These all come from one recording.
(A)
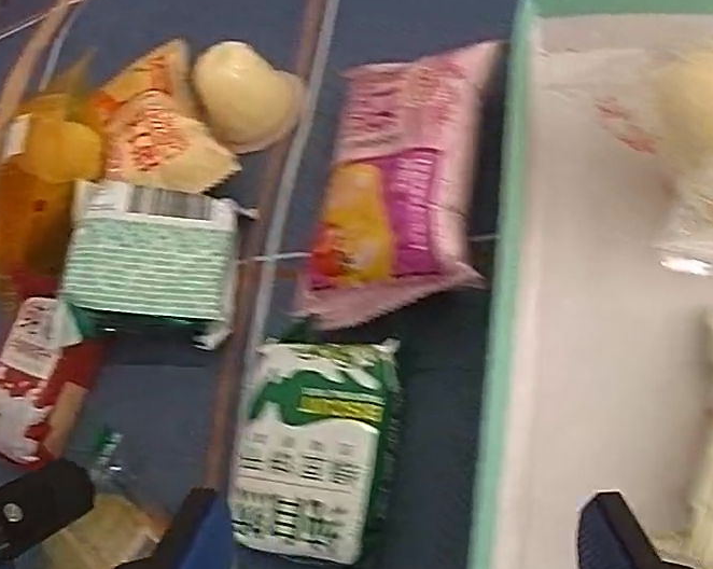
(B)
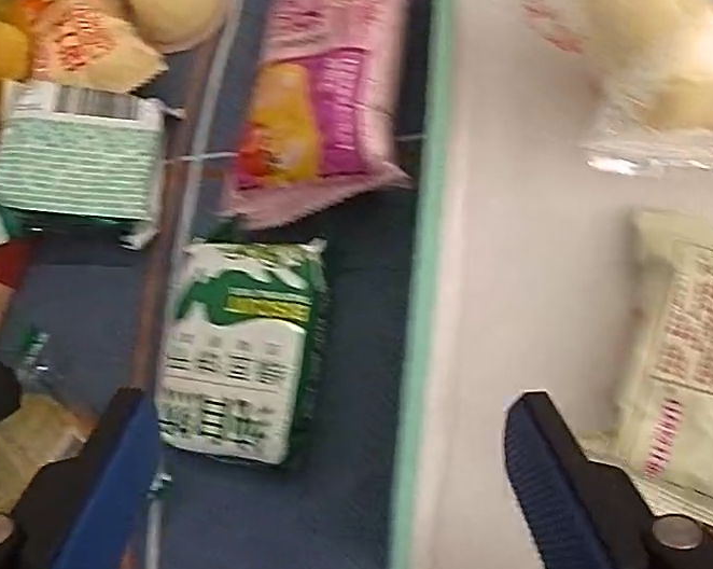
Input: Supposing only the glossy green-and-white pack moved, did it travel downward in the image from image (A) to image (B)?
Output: No
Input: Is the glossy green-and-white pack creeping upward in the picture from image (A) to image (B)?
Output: Yes
